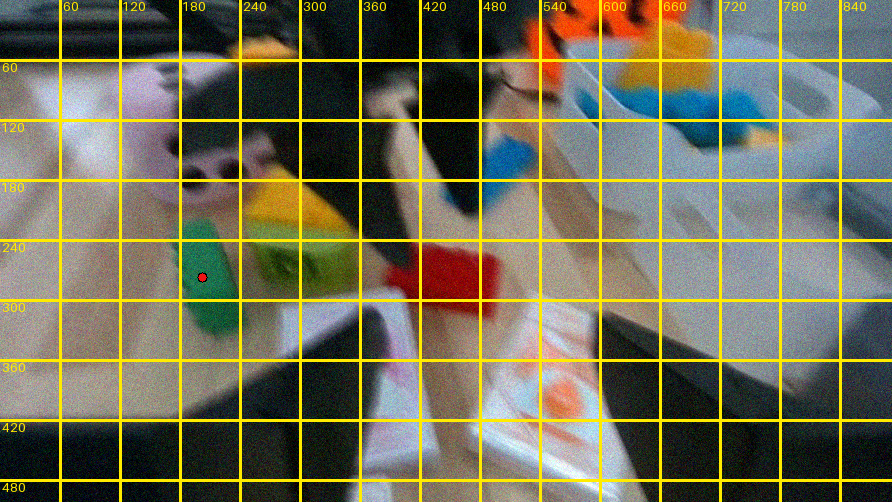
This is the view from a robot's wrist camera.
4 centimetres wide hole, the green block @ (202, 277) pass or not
Yes

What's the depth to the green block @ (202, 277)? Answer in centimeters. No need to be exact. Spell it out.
Twenty-three centimetres

